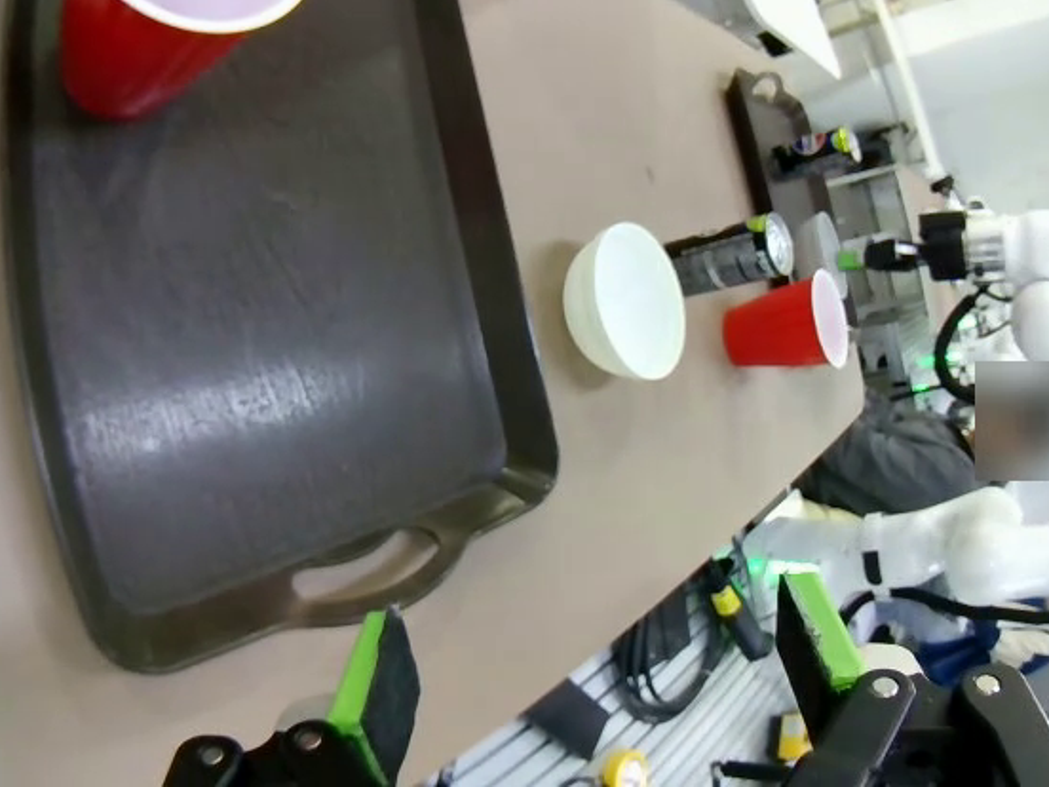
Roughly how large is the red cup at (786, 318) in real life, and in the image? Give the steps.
Physical size ~ 11.8 cm
Edges: (724, 318), (844, 318)
Size in pixels = 844 - 724 = 120 px
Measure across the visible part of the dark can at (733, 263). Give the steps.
Physical size ~ 4.7 cm
Edges: (724, 230), (740, 284)
Size in pixels = sqrt((740 - 724)**2 + (284 - 230)**2) = 56 px
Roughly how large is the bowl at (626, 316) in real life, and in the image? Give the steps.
Physical size ~ 10.6 cm
Edges: (616, 225), (631, 377)
Size in pixels = sqrt((631 - 616)**2 + (377 - 225)**2) = 153 px
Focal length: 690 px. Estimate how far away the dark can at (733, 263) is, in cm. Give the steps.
Distance = focal length * physical size / size in pixels = 690 * 4.7 / 56 = 57.9 cm
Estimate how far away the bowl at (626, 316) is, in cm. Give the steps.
Distance = focal length * physical size / size in pixels = 690 * 10.6 / 153 = 47.8 cm
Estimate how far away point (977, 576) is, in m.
0.766
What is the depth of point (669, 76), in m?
0.662
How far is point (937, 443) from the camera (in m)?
1.504
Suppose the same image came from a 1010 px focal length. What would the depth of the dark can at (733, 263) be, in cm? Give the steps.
Distance = focal length * physical size / size in pixels = 1010 * 4.7 / 56 = 84.8 cm
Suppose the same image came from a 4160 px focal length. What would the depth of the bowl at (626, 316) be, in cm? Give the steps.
Distance = focal length * physical size / size in pixels = 4160 * 10.6 / 153 = 288.2 cm
